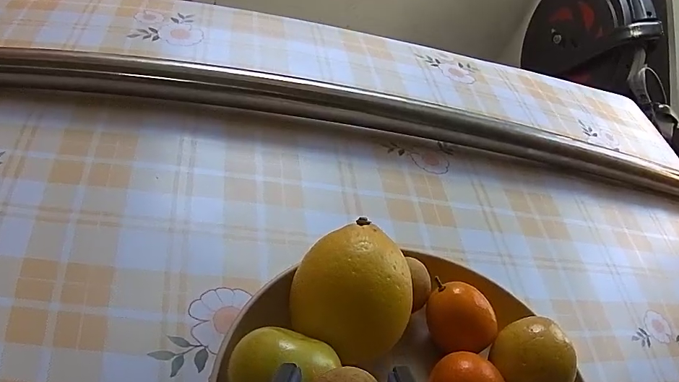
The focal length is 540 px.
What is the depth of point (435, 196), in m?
0.374
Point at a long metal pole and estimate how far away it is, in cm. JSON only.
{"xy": [240, 89], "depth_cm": 35.1}
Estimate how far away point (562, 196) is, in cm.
42.9
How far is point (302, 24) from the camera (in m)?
0.491
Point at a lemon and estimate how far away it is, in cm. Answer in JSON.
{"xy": [352, 281], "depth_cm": 22.6}
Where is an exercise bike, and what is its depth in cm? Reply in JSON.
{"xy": [602, 27], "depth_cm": 115.5}
